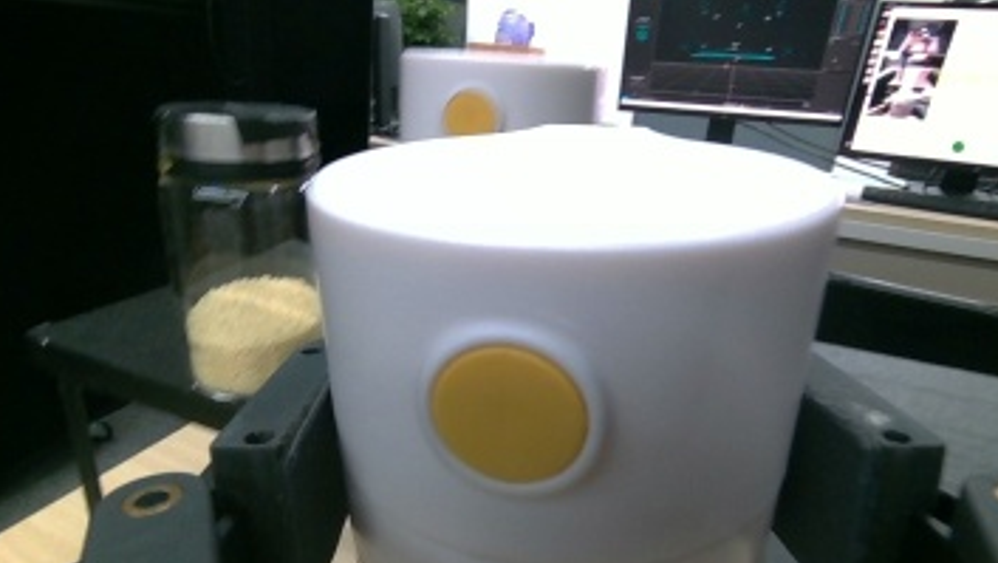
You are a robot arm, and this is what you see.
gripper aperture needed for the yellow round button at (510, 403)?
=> 1.5 centimeters or so.
